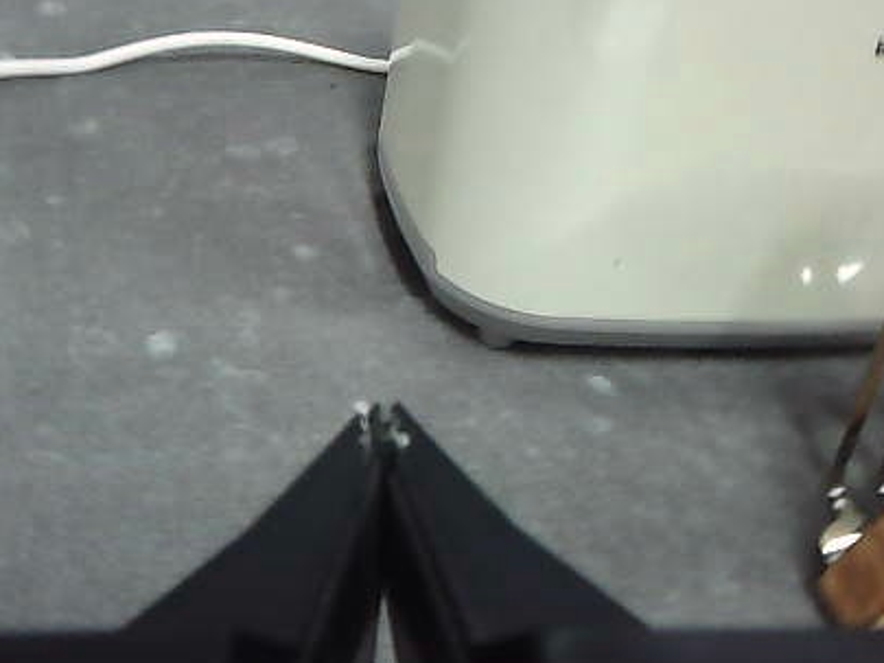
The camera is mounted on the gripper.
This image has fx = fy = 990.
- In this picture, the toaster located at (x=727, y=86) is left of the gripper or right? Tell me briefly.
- Compared with the jaws, the toaster located at (x=727, y=86) is off to the right.
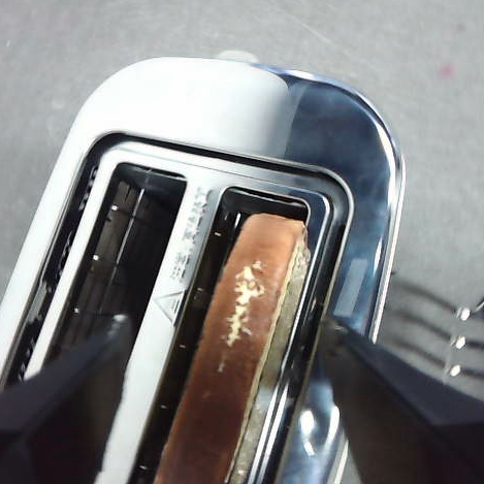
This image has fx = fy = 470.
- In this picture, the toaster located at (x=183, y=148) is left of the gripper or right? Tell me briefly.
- Compared with the jaws, the toaster located at (x=183, y=148) is off to the left.
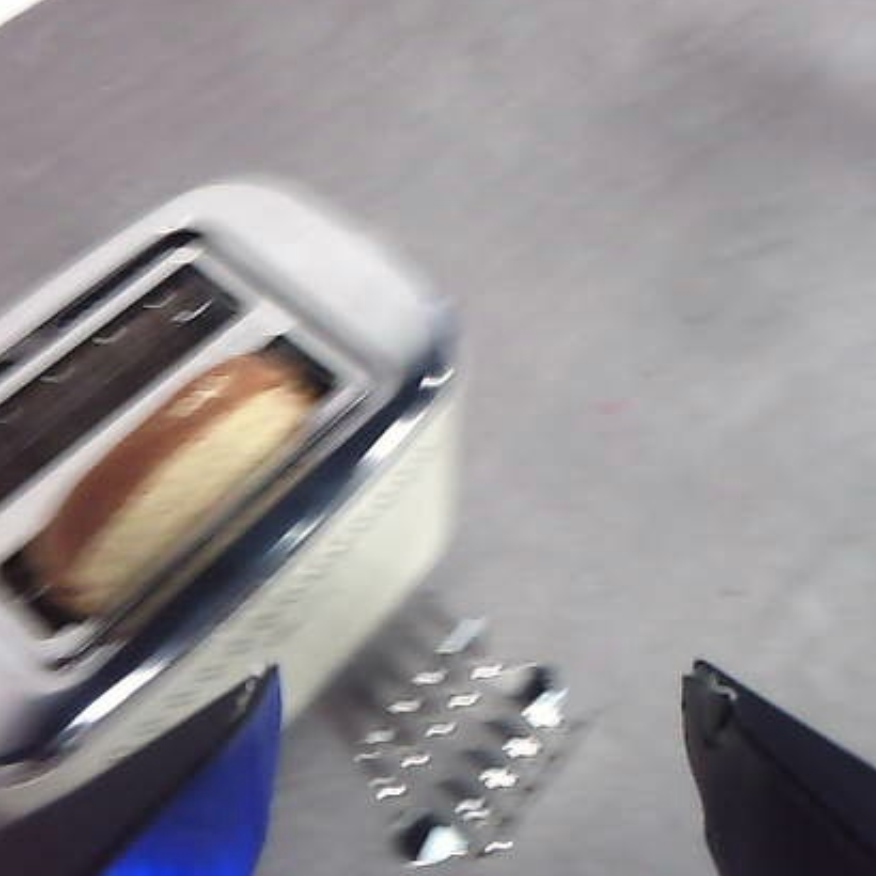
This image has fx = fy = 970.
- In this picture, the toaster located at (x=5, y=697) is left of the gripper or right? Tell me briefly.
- Compared with the jaws, the toaster located at (x=5, y=697) is off to the left.
